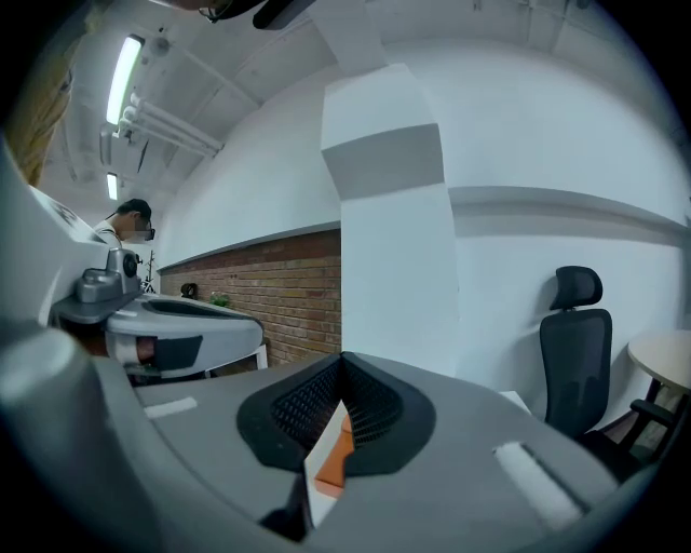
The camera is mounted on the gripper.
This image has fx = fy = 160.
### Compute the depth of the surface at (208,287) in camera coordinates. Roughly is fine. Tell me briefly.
The camera is 1.45 m from the surface at (208,287).

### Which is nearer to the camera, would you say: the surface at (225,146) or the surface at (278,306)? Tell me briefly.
Closer: the surface at (278,306)

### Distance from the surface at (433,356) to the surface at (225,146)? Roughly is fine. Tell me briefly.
approx 2.67 m

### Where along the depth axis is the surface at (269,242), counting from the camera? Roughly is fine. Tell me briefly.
1.07 m or so.

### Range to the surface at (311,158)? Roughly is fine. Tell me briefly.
I'd estimate 0.80 m.

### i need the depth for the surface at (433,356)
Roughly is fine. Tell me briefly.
That's 0.47 m.

